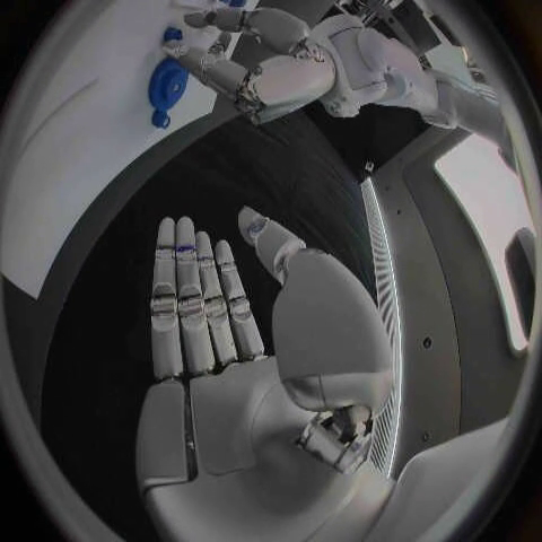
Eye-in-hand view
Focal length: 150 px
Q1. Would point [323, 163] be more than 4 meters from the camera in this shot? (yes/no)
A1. No

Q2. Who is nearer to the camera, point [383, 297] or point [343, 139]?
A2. Point [383, 297], it seems.

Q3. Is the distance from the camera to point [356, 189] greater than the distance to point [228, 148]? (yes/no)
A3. Yes

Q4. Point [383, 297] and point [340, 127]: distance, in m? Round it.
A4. Just about 2.3 meters.

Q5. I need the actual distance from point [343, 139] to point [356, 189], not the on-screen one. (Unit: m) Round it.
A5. I'd say 0.8 meters.

